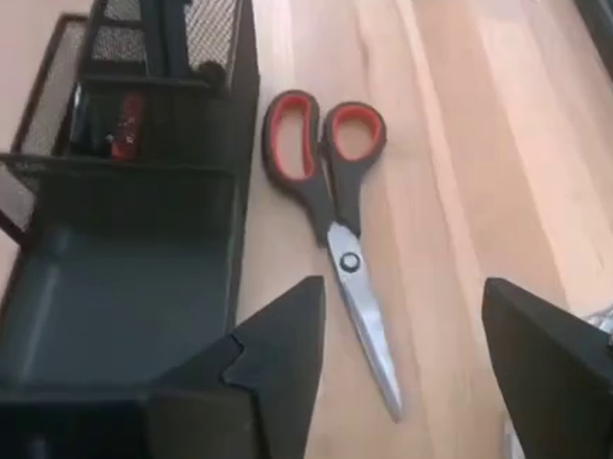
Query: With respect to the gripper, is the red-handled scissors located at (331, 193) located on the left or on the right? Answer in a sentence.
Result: The side of the gripper that the red-handled scissors located at (331, 193) is on is the left.
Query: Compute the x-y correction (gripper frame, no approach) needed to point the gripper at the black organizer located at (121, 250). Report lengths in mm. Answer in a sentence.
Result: Aligning the claw with the black organizer located at (121, 250) in the gripper's own frame takes 130 mm left and 31 mm down.
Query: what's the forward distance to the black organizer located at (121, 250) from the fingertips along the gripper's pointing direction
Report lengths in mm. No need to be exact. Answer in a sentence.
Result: In the pointing direction, the distance still to close between the jaws and the black organizer located at (121, 250) is 113 mm.
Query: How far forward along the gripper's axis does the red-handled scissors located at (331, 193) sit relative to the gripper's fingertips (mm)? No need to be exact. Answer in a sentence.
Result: Depth-wise, along the approach, the red-handled scissors located at (331, 193) lie in front of the fingers by 157 mm.
